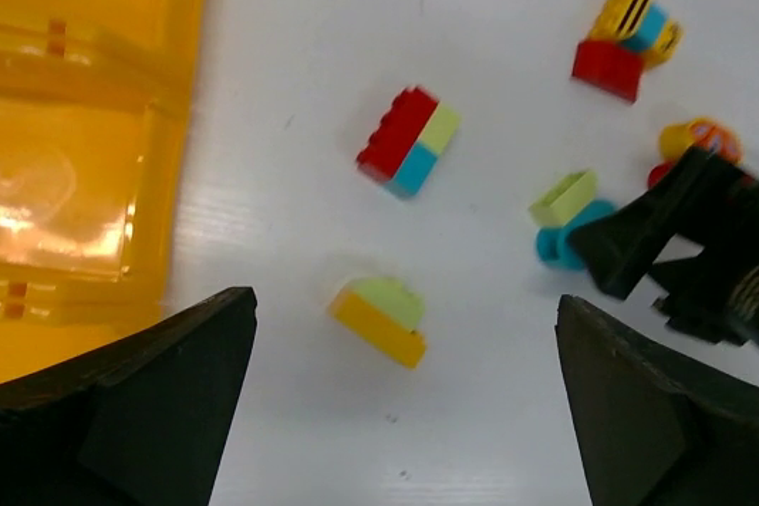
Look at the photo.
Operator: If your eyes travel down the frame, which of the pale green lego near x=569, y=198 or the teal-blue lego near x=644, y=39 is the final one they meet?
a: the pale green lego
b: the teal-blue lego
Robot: a
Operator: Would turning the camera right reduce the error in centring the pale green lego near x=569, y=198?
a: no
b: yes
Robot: b
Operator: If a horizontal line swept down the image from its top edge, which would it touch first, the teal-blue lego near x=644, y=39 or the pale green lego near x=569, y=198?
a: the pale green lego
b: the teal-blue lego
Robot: b
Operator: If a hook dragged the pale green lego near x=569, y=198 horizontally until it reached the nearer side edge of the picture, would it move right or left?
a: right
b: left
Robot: a
